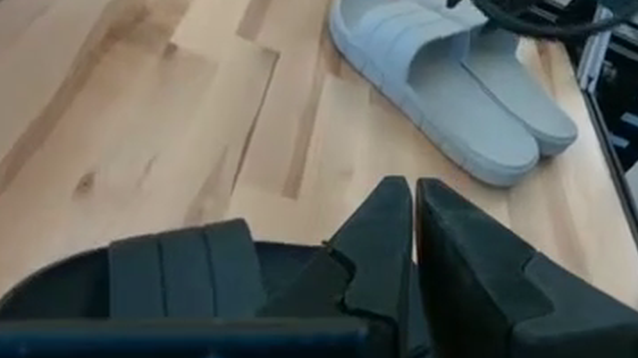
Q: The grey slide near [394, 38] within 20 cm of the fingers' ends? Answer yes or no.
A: No.
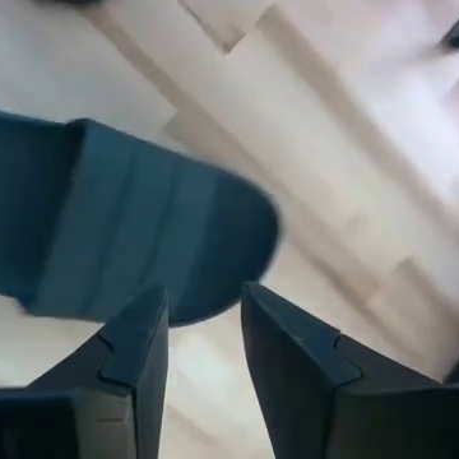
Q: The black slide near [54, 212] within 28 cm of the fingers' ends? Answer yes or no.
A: Yes.
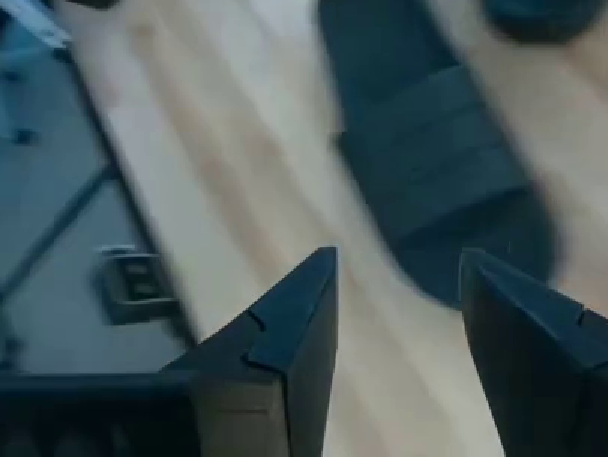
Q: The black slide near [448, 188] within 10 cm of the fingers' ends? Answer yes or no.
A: No.
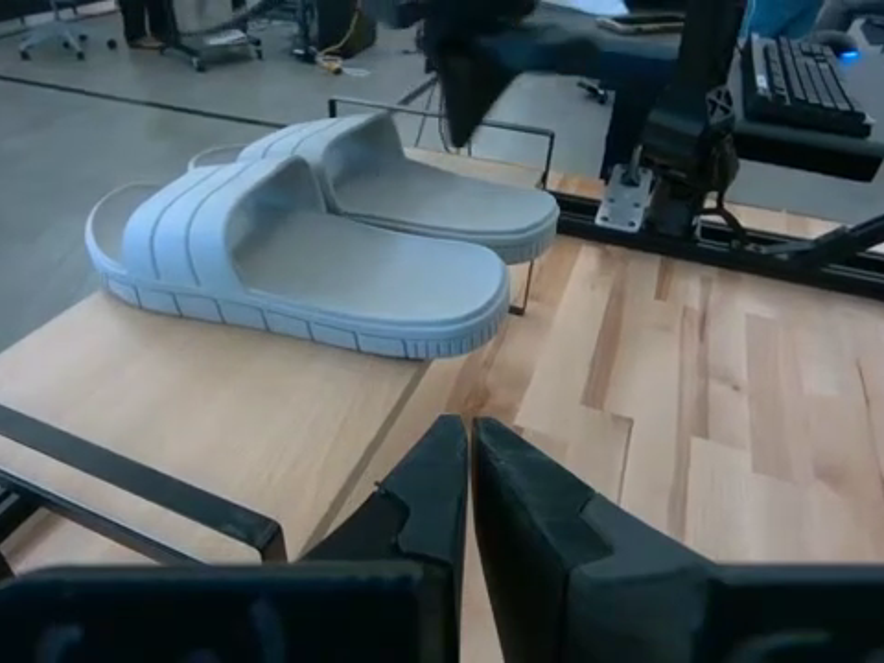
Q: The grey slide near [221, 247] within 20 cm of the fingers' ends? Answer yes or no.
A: No.
